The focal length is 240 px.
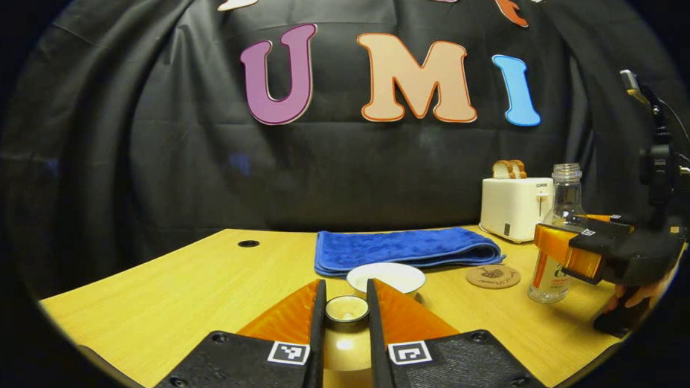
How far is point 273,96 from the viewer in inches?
23.25

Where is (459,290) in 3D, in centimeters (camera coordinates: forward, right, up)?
(27.6, 15.6, -15.3)

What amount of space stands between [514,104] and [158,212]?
3.858 ft

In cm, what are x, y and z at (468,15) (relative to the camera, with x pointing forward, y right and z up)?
(52.8, 44.2, 71.1)

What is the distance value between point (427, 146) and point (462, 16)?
1.937ft

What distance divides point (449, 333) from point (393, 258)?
0.274 metres

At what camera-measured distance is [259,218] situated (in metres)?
0.665

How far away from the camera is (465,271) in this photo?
0.331 meters

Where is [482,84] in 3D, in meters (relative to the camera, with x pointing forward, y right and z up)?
(0.569, 0.427, 0.376)

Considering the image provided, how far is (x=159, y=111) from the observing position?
0.503 metres

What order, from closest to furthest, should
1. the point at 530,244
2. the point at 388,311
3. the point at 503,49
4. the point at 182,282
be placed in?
1. the point at 388,311
2. the point at 182,282
3. the point at 530,244
4. the point at 503,49

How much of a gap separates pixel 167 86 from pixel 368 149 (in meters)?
0.662

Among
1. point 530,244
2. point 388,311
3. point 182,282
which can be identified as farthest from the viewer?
point 530,244

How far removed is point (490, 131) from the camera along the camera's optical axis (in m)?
0.593

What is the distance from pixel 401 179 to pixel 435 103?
0.265 m

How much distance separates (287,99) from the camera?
0.581 meters

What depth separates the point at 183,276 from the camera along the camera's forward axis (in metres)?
0.308

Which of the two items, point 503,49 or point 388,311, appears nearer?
point 388,311

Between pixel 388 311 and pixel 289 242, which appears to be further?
pixel 289 242

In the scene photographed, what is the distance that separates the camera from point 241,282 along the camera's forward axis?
0.322 metres

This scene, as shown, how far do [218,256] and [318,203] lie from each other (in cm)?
31.5

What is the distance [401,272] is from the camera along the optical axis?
259 millimetres

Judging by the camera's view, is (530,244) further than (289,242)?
No
